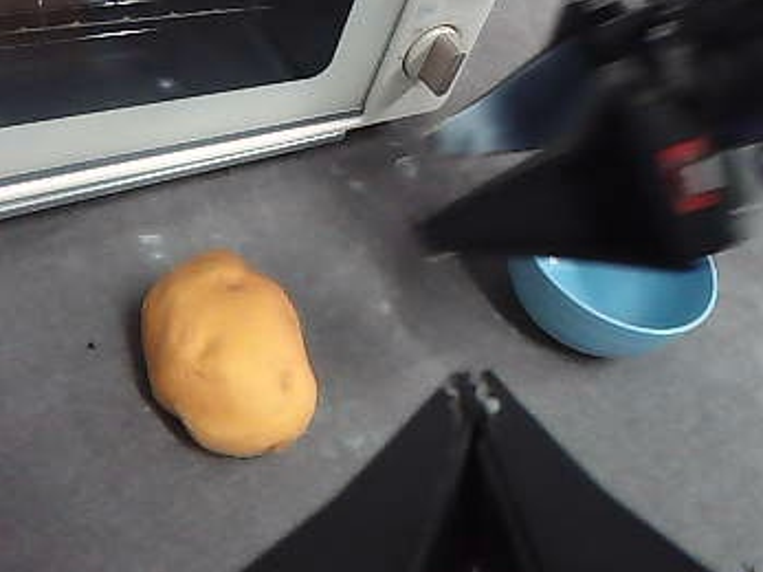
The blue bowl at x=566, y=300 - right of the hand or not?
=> yes
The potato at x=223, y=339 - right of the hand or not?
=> no
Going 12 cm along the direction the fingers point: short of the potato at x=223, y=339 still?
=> yes
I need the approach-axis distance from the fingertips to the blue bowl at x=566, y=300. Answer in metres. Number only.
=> 0.344
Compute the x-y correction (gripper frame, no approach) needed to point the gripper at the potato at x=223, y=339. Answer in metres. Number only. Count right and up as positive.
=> (-0.102, -0.123)
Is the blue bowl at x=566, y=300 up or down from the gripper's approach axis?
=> down
